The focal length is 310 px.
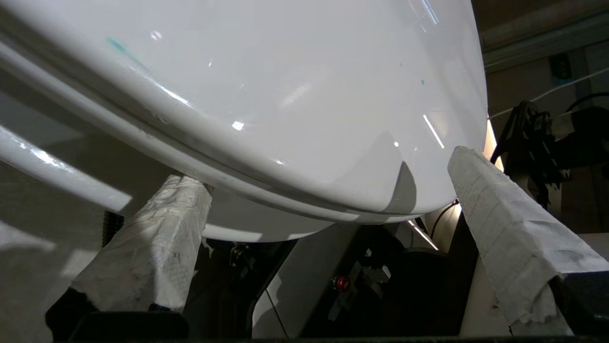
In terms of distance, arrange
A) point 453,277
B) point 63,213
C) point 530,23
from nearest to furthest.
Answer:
point 453,277
point 63,213
point 530,23

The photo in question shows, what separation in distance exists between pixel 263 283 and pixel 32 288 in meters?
0.342

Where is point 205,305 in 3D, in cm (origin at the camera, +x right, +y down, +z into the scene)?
(-19.6, 25.7, 61.4)

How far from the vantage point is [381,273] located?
2.101ft

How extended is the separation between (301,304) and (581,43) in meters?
1.078

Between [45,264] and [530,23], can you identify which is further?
[530,23]

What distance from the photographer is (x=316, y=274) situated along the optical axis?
0.470 m

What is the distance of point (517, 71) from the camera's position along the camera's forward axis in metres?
1.034

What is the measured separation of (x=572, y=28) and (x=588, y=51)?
0.324ft

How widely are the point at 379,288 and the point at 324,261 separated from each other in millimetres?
204

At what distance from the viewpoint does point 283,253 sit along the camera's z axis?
0.440m

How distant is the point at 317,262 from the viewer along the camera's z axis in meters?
0.473

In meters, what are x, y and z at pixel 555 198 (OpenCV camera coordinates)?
(0.395, 0.036, 0.487)

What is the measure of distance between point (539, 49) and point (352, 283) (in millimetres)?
953

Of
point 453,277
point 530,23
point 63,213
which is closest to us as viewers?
point 453,277

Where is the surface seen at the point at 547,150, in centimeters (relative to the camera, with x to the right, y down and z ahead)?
(37.9, -3.9, 48.2)

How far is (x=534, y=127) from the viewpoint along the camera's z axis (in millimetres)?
502

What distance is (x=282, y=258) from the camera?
435 mm

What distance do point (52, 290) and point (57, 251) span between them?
57 millimetres

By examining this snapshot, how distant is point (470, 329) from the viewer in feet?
1.009

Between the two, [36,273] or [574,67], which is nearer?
[36,273]

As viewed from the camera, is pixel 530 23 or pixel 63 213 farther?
pixel 530 23

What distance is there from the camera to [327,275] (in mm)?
487
